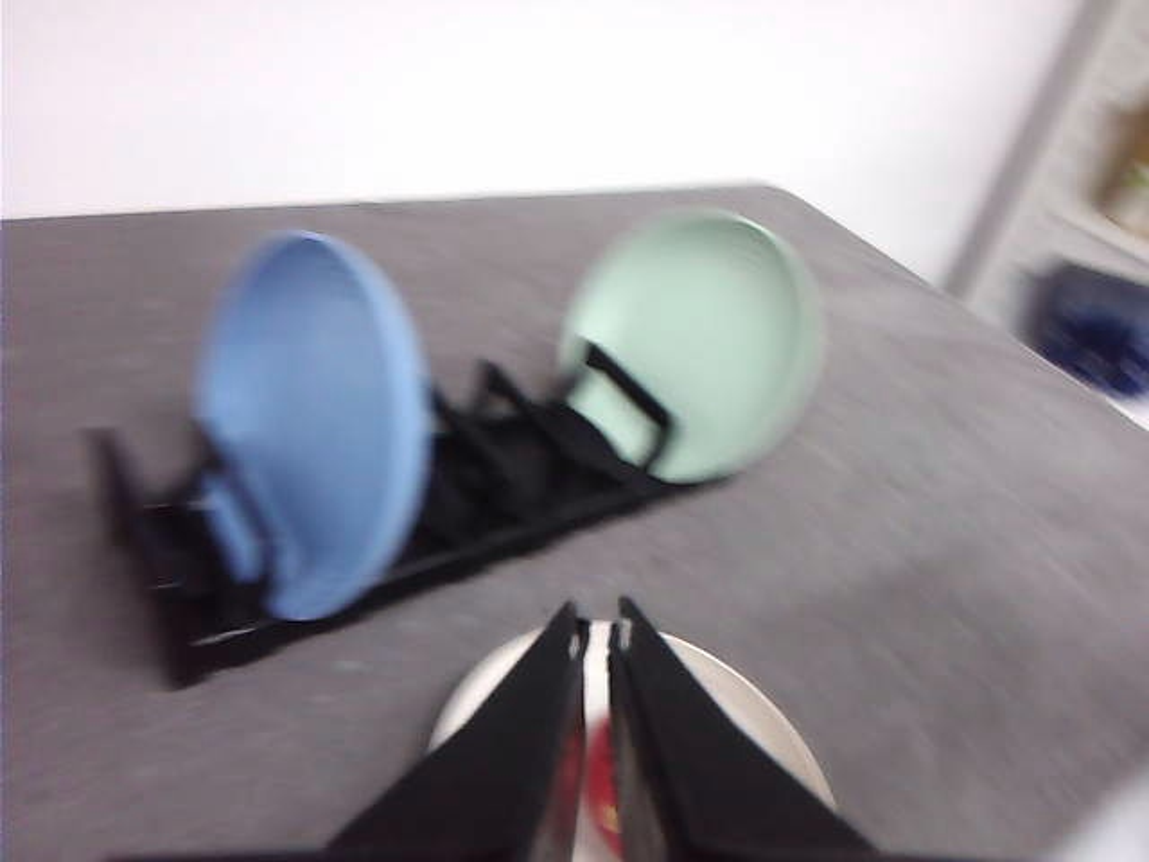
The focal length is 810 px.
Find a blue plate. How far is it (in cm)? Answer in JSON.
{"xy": [313, 378], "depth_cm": 46.2}
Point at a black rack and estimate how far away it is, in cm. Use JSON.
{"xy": [496, 498], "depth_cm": 48.2}
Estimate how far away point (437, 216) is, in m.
0.876
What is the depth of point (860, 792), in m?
0.454
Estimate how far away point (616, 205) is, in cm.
101.5
